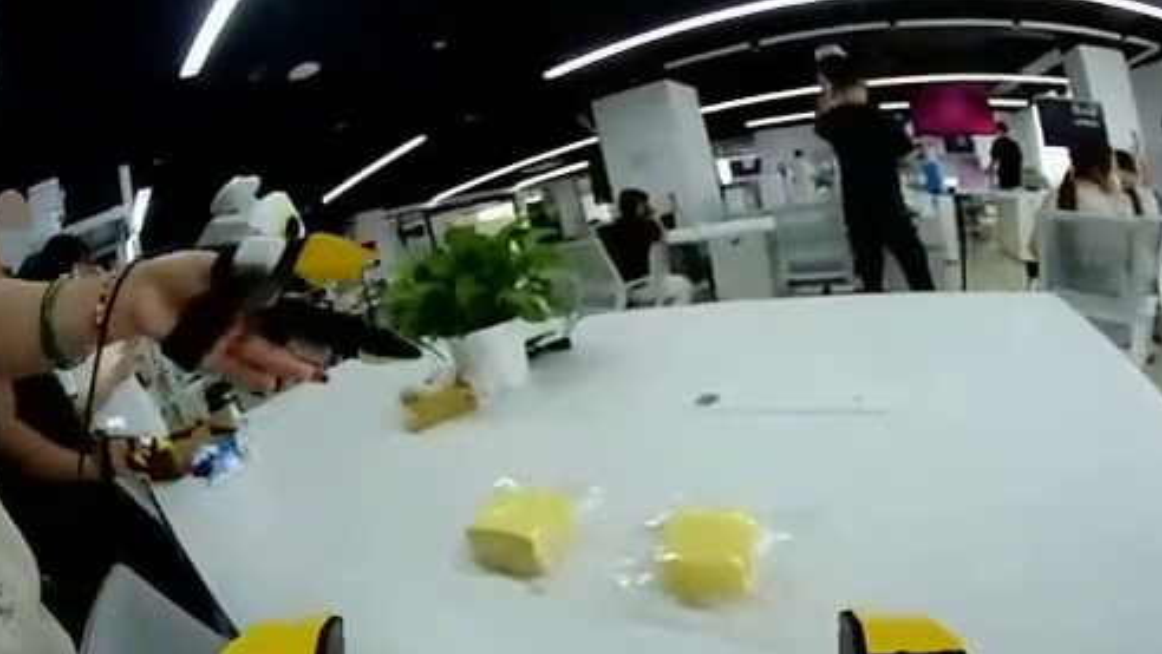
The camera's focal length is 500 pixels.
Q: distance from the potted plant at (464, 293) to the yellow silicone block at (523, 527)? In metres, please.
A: 0.511
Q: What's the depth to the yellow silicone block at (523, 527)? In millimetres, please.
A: 432
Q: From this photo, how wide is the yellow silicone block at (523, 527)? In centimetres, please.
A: 9.6
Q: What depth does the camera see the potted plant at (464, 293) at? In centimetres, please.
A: 81.7
